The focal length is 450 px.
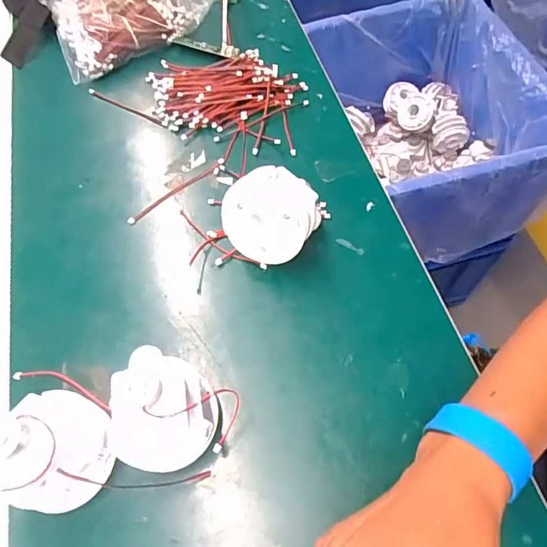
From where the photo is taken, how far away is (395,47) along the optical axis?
89.7cm

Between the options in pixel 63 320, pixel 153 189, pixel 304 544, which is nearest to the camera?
pixel 304 544

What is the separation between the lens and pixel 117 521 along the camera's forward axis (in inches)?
11.73

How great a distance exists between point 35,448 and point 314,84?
1.375 feet

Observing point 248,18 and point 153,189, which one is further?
point 248,18

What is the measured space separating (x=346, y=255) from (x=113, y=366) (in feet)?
0.685

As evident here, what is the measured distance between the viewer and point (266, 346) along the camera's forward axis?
1.156 feet

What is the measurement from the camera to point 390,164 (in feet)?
2.991

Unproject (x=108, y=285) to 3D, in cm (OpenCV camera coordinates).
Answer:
(-14.1, 1.0, 38.6)

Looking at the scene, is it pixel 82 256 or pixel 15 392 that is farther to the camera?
pixel 82 256

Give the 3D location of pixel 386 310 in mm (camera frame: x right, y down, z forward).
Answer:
(90, 30, 362)

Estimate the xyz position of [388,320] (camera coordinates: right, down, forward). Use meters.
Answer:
(0.091, 0.037, 0.358)

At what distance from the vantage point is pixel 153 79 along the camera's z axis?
500mm

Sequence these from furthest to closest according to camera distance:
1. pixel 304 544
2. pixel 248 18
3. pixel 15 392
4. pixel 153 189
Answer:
pixel 248 18
pixel 153 189
pixel 15 392
pixel 304 544

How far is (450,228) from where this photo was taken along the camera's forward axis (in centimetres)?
76.0

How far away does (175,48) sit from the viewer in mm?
520

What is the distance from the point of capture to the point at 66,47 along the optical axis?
502 millimetres

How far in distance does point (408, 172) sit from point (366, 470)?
0.719 meters

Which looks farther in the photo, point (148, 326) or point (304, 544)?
point (148, 326)

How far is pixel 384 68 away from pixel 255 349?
2.606 feet

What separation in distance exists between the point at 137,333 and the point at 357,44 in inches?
29.74

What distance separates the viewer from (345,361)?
343 millimetres

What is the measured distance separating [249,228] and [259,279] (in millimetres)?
49
